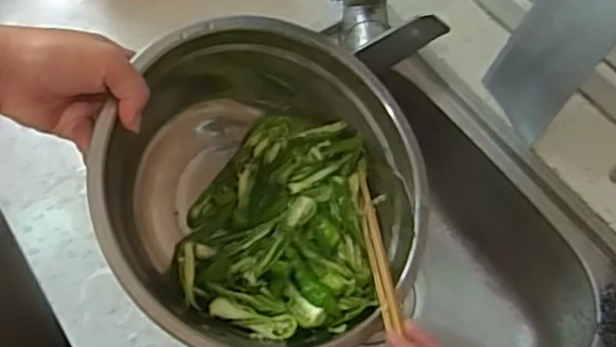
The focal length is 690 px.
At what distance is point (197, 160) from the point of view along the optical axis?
546mm

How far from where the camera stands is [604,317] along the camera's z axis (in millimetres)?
569

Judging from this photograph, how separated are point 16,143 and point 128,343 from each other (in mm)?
247

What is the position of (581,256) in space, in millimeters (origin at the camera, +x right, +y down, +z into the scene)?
(244, 74, 604)

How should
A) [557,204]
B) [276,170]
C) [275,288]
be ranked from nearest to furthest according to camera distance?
[275,288] → [276,170] → [557,204]

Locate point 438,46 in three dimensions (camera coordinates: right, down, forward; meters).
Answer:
(0.141, -0.137, 0.738)

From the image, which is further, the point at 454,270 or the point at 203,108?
the point at 454,270

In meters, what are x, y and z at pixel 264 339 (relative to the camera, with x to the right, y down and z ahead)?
(-0.030, 0.116, 0.479)

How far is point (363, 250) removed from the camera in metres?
0.519

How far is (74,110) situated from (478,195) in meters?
0.454

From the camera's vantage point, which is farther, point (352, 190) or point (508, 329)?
point (508, 329)

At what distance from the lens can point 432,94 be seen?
709mm

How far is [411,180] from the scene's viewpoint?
1.766 feet

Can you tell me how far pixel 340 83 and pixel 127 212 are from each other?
0.188 meters

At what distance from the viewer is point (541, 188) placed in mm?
642

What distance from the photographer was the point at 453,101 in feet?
2.302

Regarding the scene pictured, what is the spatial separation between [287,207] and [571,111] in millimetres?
329

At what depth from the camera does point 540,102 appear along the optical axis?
0.734 meters

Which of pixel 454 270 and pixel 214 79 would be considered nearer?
pixel 214 79

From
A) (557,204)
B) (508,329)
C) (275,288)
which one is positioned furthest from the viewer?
(508,329)

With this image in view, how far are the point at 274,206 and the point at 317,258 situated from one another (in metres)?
0.055

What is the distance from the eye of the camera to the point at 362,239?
1.715ft

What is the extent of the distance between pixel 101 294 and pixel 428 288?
362 millimetres
